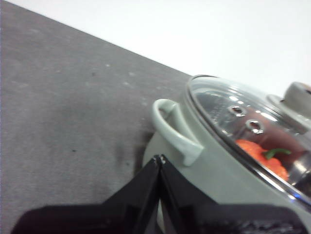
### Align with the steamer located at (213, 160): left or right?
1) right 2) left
1)

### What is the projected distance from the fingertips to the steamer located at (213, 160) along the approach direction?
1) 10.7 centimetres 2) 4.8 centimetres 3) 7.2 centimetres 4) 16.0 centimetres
2)

